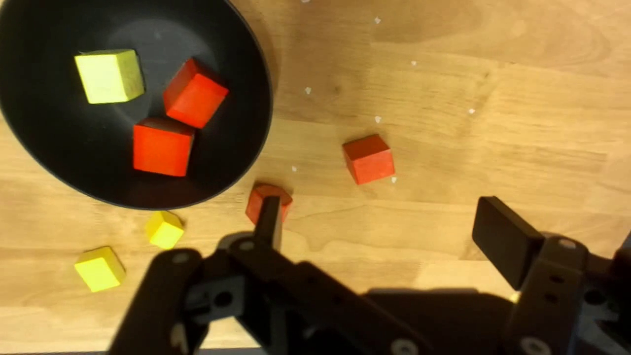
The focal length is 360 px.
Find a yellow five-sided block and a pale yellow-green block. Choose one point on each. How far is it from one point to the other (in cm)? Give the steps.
Yellow five-sided block: at (165, 230), depth: about 33.9 cm
Pale yellow-green block: at (108, 68), depth: about 25.6 cm
Offset across the image: about 12.6 cm
Depth offset = 33.9 - 25.6 = 8.3 cm
Total distance = sqrt(offset across the image^2 + depth offset^2) = sqrt(12.6^2 + 8.3^2) = 15.1 cm
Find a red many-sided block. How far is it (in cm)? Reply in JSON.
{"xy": [163, 136], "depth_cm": 27.4}
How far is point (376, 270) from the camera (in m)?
0.430
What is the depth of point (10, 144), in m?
0.301
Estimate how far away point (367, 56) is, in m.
0.313
